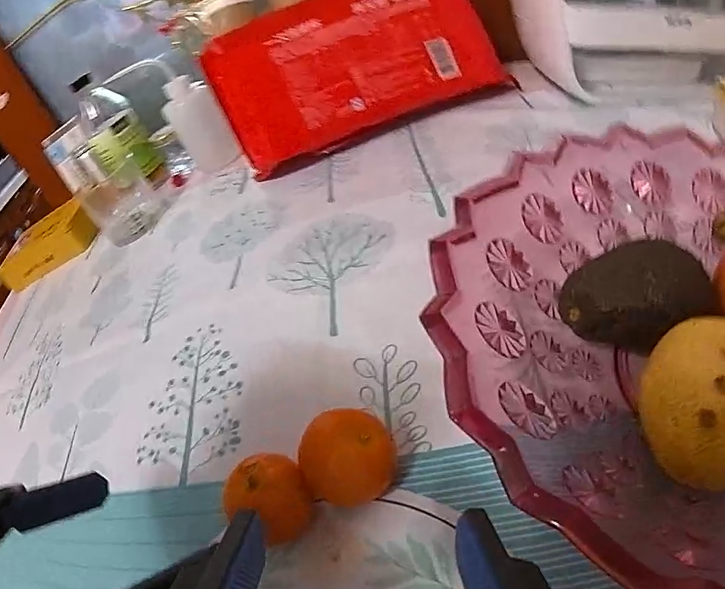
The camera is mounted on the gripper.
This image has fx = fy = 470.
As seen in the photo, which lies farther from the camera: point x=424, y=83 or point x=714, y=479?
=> point x=424, y=83
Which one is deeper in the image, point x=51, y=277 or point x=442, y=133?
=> point x=51, y=277
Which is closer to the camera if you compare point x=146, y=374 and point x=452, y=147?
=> point x=146, y=374
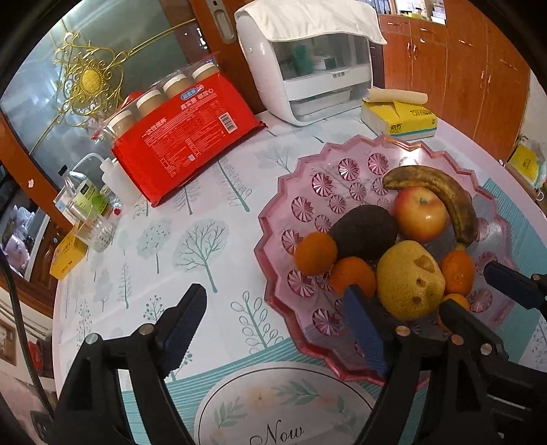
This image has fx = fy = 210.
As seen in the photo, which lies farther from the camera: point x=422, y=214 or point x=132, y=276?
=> point x=132, y=276
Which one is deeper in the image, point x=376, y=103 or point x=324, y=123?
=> point x=324, y=123
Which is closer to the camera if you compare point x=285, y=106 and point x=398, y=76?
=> point x=285, y=106
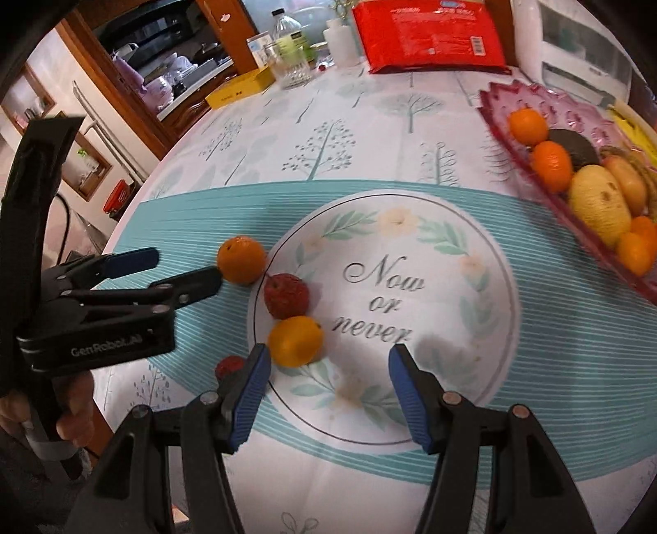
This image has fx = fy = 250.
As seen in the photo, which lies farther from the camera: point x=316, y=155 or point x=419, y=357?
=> point x=316, y=155
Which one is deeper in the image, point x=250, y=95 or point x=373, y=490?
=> point x=250, y=95
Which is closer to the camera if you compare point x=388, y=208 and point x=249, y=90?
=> point x=388, y=208
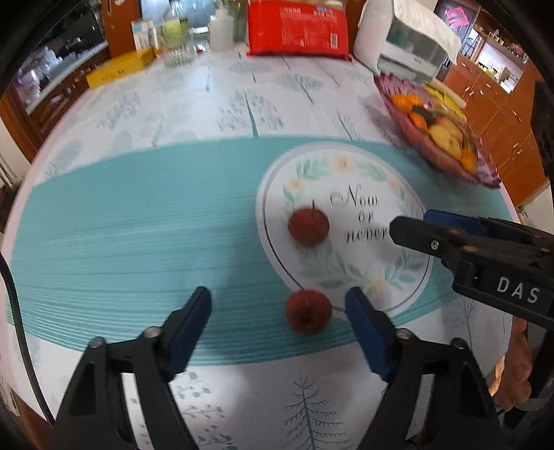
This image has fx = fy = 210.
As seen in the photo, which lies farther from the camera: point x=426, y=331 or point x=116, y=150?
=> point x=116, y=150
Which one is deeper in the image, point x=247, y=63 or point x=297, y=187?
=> point x=247, y=63
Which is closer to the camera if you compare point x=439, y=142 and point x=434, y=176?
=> point x=439, y=142
